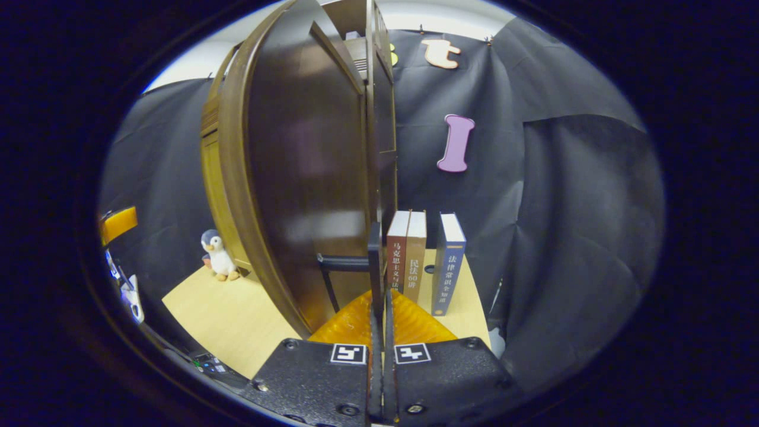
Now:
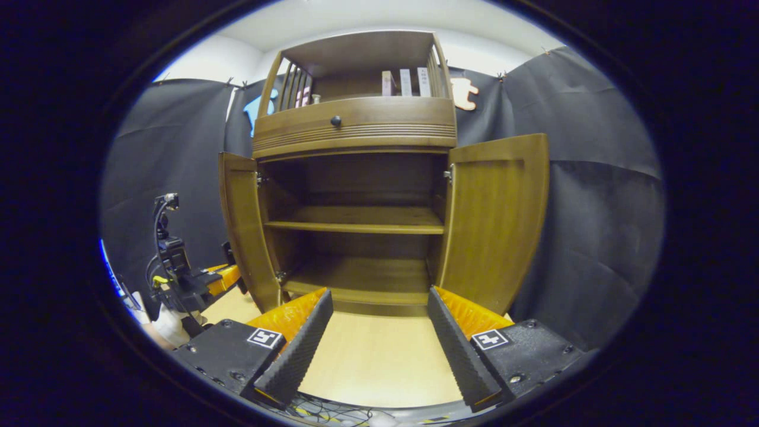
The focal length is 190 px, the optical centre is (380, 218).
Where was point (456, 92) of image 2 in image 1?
[433, 52]
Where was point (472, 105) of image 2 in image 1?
[453, 64]
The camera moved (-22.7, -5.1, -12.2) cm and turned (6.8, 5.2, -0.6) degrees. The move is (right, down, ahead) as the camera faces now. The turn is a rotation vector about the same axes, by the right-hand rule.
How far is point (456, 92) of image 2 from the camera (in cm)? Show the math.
Match in image 1: (433, 52)
Lens distortion: too large to triangulate
Depth ≈ 82.4 cm
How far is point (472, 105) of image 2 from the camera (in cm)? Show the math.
Match in image 1: (453, 64)
Lens distortion: too large to triangulate
Depth ≈ 84.0 cm
